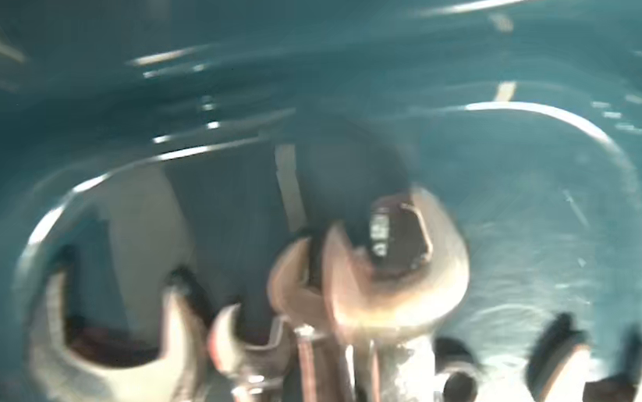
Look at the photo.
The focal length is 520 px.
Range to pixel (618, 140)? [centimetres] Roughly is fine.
Pixel (618, 140) sits about 9 cm away.
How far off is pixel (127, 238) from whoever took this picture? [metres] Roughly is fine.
It's 0.11 m away.
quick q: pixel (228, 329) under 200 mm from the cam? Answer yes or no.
Yes.
